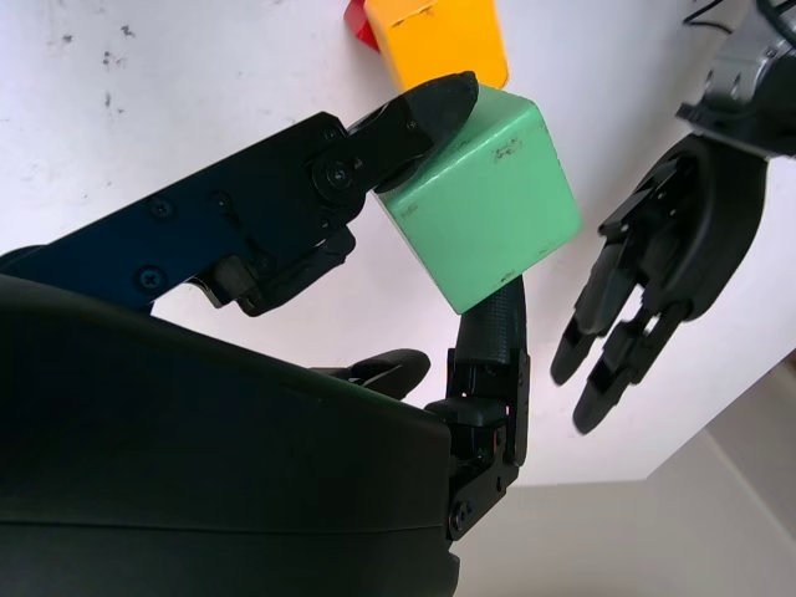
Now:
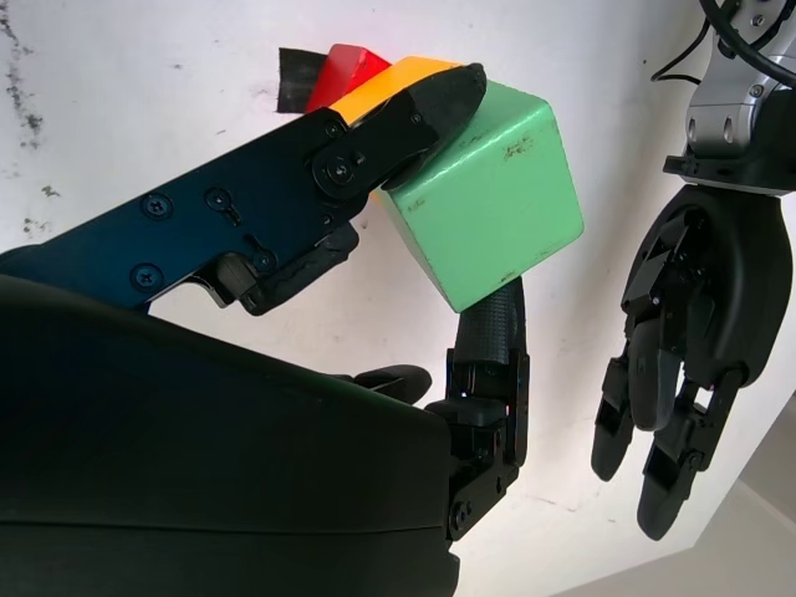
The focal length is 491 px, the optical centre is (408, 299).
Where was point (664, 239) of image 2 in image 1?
[656, 178]
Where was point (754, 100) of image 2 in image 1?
[766, 60]
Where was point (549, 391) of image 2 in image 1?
[536, 303]
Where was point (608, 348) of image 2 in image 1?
hidden
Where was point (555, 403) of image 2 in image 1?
[540, 316]
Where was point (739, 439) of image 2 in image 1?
[712, 392]
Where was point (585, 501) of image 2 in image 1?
[551, 412]
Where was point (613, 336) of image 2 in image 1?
hidden
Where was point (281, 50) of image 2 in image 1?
out of view
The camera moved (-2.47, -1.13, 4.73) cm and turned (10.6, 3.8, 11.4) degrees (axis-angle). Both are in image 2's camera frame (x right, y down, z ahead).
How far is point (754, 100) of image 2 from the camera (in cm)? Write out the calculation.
In image 1: (766, 60)
Lens distortion: small
Corrected for the turn = (766, 60) rotated by (-10.6, -3.8, -11.4) degrees = (655, 117)
Disparity in x = 655 - 754 = -99 px
Pixels from centre = 655 - 408 = 247 px
Depth = (focal length * move right - pixels from centre * move ahead) / disparity = (491 * (-2.47) - 247 * 4.73) / (-99) = (-1212.77 - 1168.31) / (-99) = -2381.08 / (-99) = 24.1 cm
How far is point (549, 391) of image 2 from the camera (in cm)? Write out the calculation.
In image 1: (536, 303)
Lens distortion: small
Corrected for the turn = (536, 303) rotated by (-10.6, -3.8, -11.4) degrees = (511, 371)
Disparity in x = 511 - 549 = -38 px
Pixels from centre = 511 - 408 = 103 px
Depth = (focal length * move right - pixels from centre * move ahead) / disparity = (491 * (-2.47) - 103 * 4.73) / (-38) = (-1212.77 - 487.19) / (-38) = -1699.96 / (-38) = 44.7 cm
